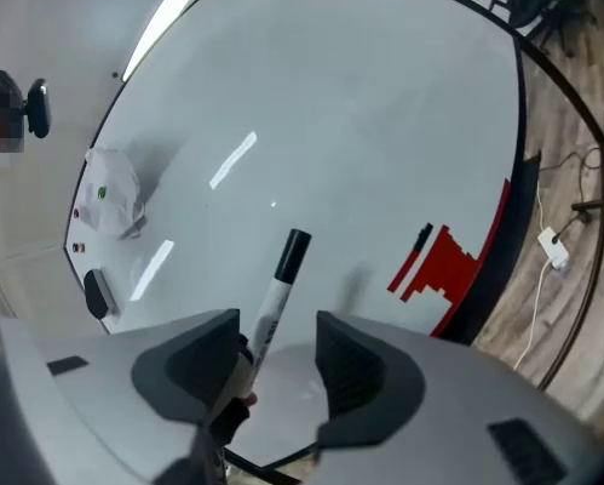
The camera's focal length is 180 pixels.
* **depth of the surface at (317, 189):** 22.2 cm
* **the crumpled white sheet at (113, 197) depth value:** 26.4 cm
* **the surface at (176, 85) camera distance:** 23.8 cm
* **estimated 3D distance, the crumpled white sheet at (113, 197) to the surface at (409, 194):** 54.5 cm
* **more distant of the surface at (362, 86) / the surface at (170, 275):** the surface at (170, 275)
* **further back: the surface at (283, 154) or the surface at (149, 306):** the surface at (149, 306)
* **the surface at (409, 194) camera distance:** 20.9 cm
